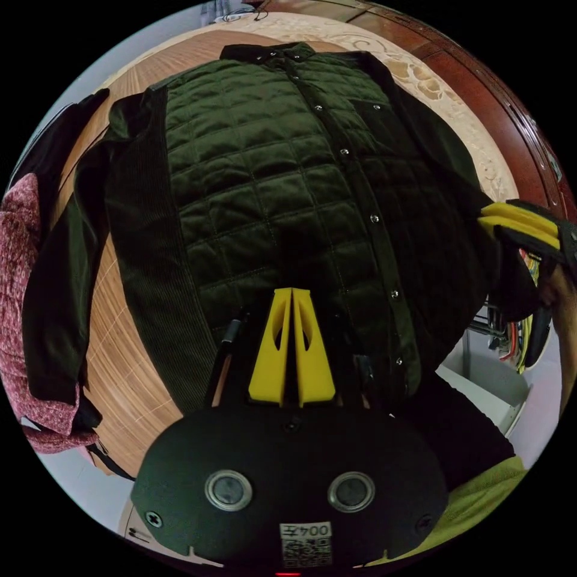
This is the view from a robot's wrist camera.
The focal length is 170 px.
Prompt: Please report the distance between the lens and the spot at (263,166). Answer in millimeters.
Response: 156 millimeters

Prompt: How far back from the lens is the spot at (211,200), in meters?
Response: 0.155 meters

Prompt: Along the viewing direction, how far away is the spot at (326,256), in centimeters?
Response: 17.5 centimeters

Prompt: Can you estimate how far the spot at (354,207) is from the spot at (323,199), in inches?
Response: 1.5 inches

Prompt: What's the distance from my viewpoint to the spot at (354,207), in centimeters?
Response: 17.2 centimeters

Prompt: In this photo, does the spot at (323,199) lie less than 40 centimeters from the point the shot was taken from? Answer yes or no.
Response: Yes

